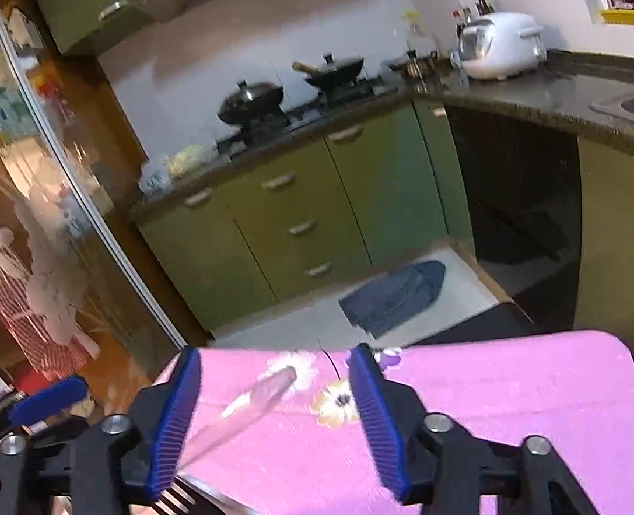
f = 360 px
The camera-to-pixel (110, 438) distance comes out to 66 mm.
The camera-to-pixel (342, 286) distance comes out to 1717 mm.
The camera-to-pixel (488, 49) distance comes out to 885 mm.
